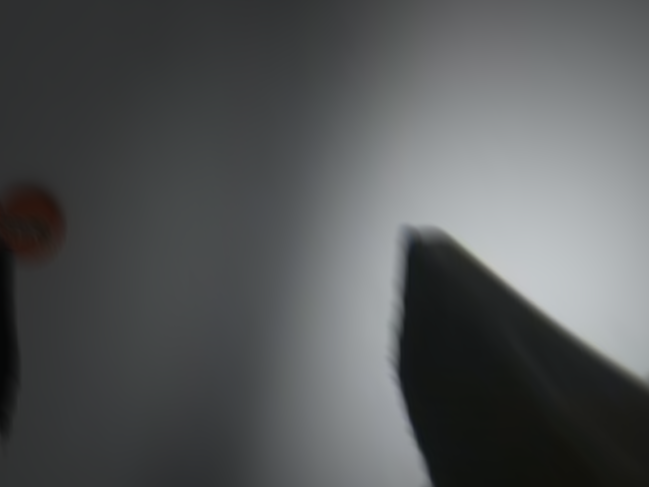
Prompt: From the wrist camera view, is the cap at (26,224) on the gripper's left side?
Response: Yes

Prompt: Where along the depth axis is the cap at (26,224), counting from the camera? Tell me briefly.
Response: The cap at (26,224) appears at a camera distance of 356 millimetres.

